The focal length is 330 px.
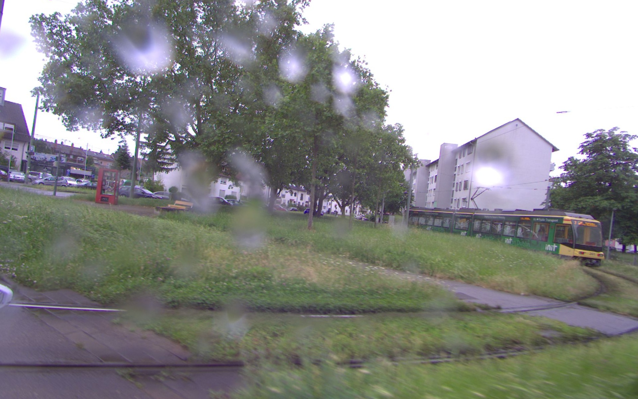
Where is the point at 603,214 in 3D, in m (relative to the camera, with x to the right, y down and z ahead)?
(26.18, 0.57, 30.31)

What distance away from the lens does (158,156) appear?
61.5 m

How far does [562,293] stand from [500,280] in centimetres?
156

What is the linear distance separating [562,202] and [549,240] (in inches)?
642

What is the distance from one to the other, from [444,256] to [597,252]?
15243mm

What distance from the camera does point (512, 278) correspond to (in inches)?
356

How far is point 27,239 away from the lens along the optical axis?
5658 mm

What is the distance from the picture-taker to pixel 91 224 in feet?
22.5

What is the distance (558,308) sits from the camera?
7331 mm

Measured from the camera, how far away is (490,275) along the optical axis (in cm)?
929

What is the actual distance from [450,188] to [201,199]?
43074 mm

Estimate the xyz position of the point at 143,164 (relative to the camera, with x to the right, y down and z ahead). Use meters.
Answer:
(-33.11, -7.89, 61.39)

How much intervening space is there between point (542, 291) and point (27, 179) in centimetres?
5761

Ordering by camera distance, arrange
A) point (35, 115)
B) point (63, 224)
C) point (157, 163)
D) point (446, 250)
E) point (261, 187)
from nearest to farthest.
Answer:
point (63, 224), point (446, 250), point (261, 187), point (35, 115), point (157, 163)

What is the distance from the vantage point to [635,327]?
6356 mm

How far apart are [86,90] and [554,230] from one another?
30.0 m

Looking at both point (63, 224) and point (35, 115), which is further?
point (35, 115)

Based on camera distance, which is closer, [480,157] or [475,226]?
[475,226]

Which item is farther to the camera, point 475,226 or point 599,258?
point 475,226

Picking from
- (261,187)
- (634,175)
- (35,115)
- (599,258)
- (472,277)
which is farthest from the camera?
(35,115)

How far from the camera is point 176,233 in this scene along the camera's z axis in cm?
758

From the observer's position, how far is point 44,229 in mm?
6462

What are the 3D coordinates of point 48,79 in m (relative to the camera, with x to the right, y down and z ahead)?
(-16.34, -7.43, 19.65)
